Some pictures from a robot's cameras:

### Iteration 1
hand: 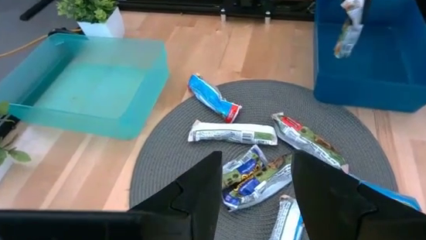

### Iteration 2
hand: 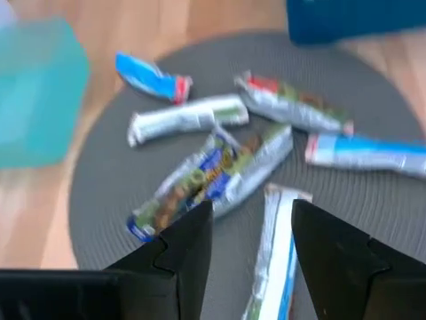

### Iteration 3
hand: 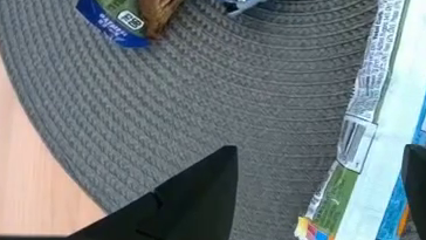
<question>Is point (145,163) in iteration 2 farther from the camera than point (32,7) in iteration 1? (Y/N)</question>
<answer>N.</answer>
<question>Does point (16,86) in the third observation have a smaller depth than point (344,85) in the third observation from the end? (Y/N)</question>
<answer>Y.</answer>
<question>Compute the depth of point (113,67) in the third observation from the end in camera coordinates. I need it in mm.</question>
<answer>540 mm.</answer>
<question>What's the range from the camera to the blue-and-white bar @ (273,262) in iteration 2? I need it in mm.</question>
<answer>228 mm.</answer>
